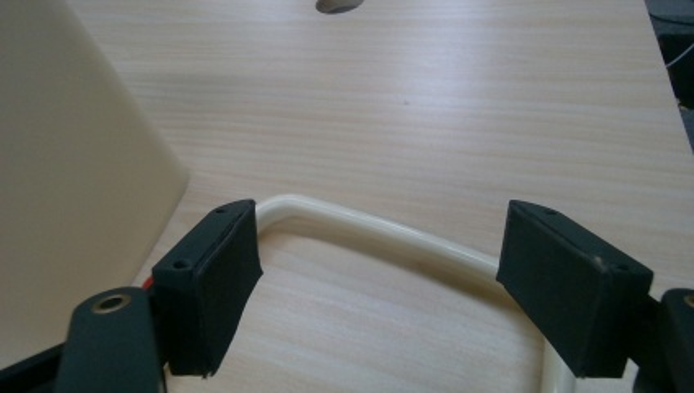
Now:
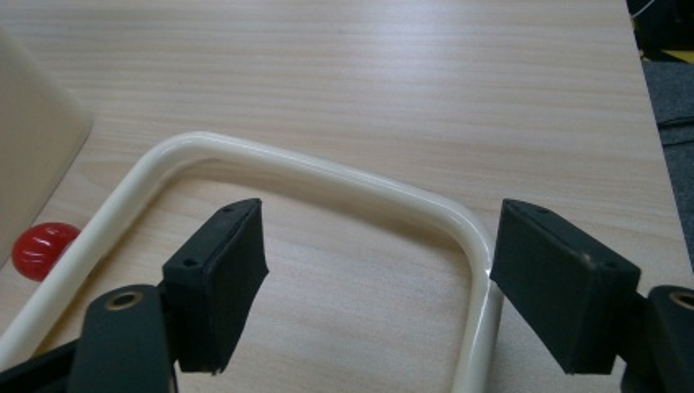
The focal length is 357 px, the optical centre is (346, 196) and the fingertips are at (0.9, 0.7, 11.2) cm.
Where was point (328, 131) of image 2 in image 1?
[400, 195]
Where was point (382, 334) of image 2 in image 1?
[459, 387]
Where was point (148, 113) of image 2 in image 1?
[237, 171]
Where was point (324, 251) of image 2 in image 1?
[403, 306]
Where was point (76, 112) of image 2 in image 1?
[179, 168]
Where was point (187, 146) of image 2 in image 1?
[277, 204]
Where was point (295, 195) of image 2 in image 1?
[374, 253]
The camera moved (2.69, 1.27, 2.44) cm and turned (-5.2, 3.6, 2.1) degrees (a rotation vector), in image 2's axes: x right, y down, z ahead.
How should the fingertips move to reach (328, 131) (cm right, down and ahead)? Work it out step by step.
Same point in image 1: (400, 195)
Lens distortion: small
Corrected for the turn = (400, 195) rotated by (5.2, -3.6, -2.1) degrees = (377, 161)
Parallax in x = 377 - 328 = 49 px
Pixels from centre = 377 - 346 = 31 px
Depth = (focal length * move right - pixels from centre * move ahead) / parallax = (357 * 2.69 - 31 * 2.44) / 49 = (960.33 - 75.64) / 49 = 884.69 / 49 = 18.1 cm
Right of the camera = (x - centre x) * depth / focal length = (328 - 346) * 18.1 / 357 = -0.9 cm
Down from the camera = (y - centre y) * depth / focal length = (131 - 196) * 18.1 / 357 = -3.3 cm
Offset = (right, down, depth) - fingertips = (-0.9, -3.3, 18.1) - (0.9, 0.7, 11.2) = (-1.8, -4.0, 6.9) cm
Is that point where the fingertips would close? no
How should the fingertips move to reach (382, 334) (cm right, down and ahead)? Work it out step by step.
Same point in image 1: (459, 387)
Lens distortion: small
Corrected for the turn = (459, 387) rotated by (5.2, -3.6, -2.1) degrees = (437, 341)
Parallax in x = 437 - 382 = 55 px
Pixels from centre = 437 - 346 = 91 px
Depth = (focal length * move right - pixels from centre * move ahead) / parallax = (357 * 2.69 - 91 * 2.44) / 55 = (960.33 - 222.04) / 55 = 738.29 / 55 = 13.4 cm
Right of the camera = (x - centre x) * depth / focal length = (382 - 346) * 13.4 / 357 = 1.4 cm
Down from the camera = (y - centre y) * depth / focal length = (334 - 196) * 13.4 / 357 = 5.2 cm
Offset = (right, down, depth) - fingertips = (1.4, 5.2, 13.4) - (0.9, 0.7, 11.2) = (0.5, 4.5, 2.2) cm
Is that point where the fingertips would close? no
